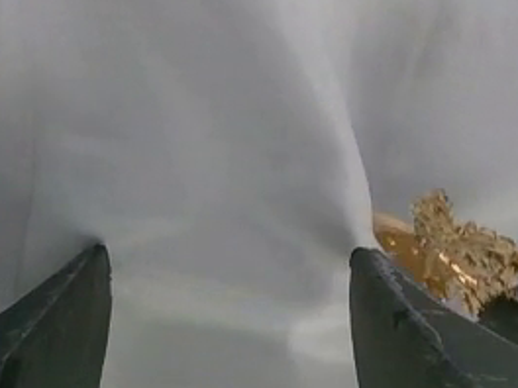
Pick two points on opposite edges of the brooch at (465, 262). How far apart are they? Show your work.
Physical span ≈ 2.7 cm
Opposite edges: (409, 224), (517, 298)
Apparent span = √((517 - 409)² + (298 - 224)²) = 131 px
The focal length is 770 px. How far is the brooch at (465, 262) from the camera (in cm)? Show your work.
Distance from the camera = focal length · physical span / apparent span = 770 · 2.7 / 131 = 15.9 cm
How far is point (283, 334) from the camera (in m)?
0.166
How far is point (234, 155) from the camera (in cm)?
15.3
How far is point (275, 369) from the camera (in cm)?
16.7
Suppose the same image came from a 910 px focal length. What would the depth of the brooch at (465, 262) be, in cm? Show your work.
Distance from the camera = focal length · physical span / apparent span = 910 · 2.7 / 131 = 18.8 cm
